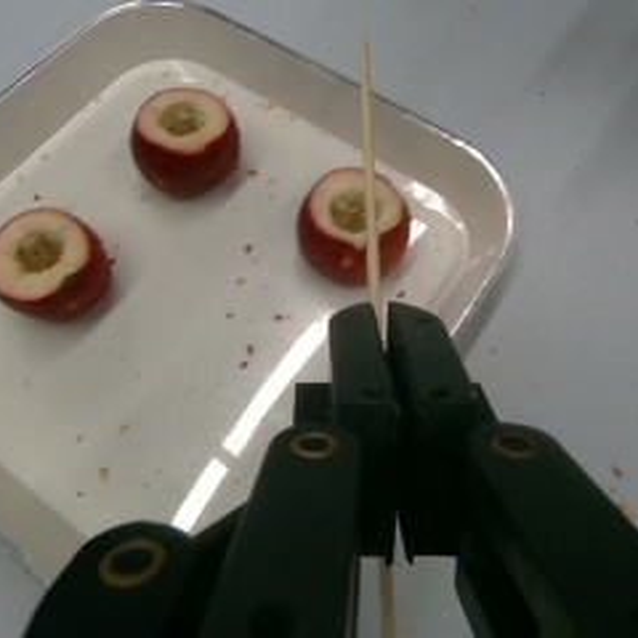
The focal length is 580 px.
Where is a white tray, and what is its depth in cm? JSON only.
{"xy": [91, 424], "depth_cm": 14.8}
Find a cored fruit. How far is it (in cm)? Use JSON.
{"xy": [187, 131], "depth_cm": 16.7}
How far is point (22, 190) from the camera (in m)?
0.18
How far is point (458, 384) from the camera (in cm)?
7.8
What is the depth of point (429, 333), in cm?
9.1
